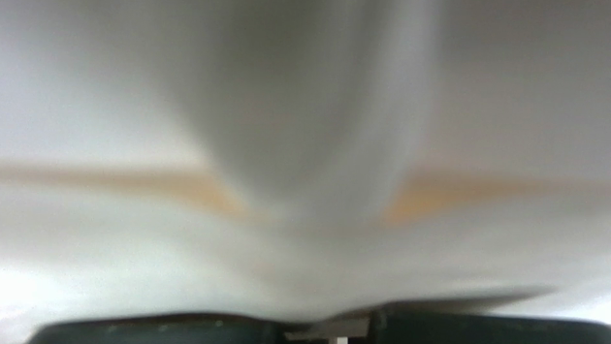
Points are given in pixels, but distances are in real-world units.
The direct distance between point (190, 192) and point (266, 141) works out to 3.2 cm.
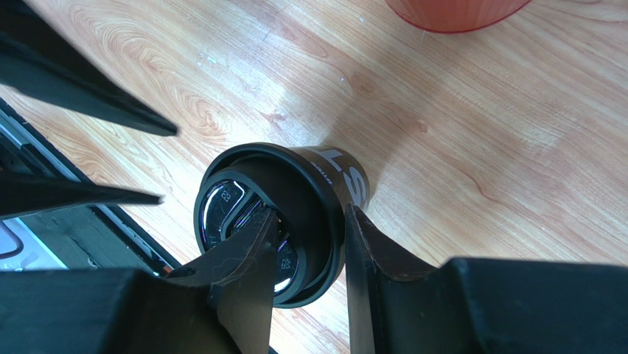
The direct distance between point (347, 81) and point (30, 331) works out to 21.6 cm.
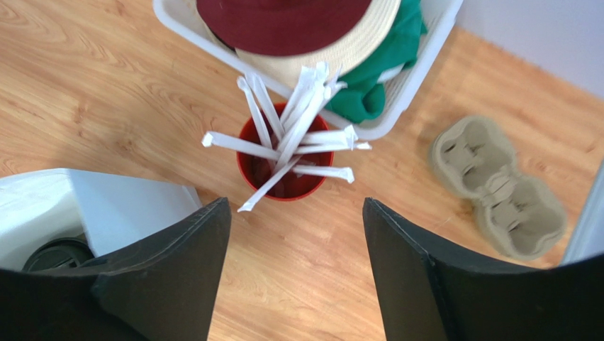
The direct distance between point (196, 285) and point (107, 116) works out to 47.4 cm.
